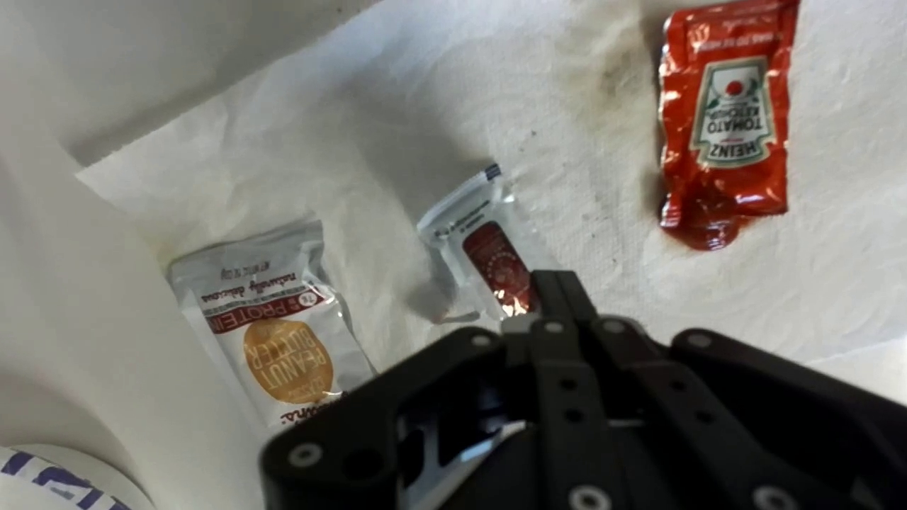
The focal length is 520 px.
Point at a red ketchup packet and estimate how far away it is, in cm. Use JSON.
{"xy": [733, 121], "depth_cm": 17.0}
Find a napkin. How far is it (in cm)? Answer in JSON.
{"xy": [601, 212], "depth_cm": 18.8}
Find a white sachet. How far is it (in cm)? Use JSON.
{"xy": [489, 248], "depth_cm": 18.5}
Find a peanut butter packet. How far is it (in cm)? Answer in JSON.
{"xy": [283, 326], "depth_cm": 20.8}
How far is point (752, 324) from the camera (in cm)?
19.5
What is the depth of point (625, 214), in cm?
18.6
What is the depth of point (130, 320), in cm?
22.8
